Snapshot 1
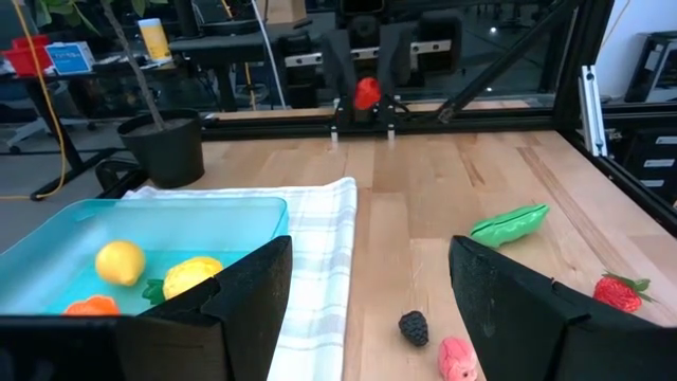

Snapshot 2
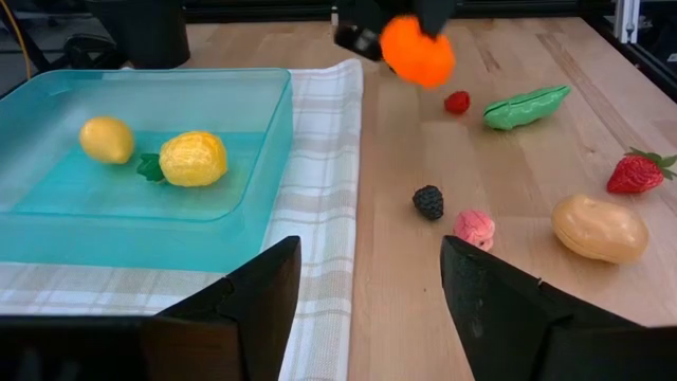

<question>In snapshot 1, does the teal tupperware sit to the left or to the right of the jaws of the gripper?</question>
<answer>Left</answer>
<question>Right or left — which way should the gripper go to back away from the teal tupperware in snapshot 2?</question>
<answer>Right</answer>
